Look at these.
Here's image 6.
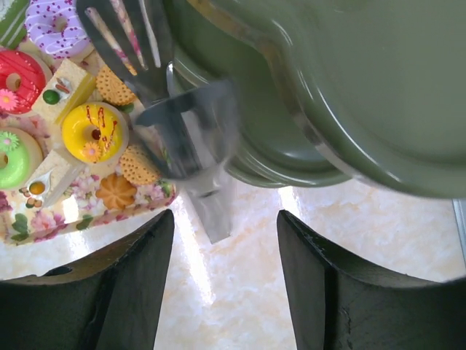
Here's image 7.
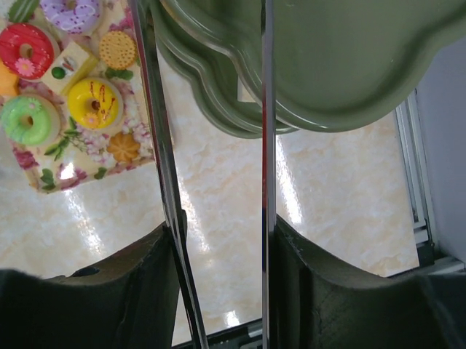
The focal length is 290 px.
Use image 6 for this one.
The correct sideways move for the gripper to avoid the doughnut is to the right.
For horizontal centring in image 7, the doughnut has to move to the right.
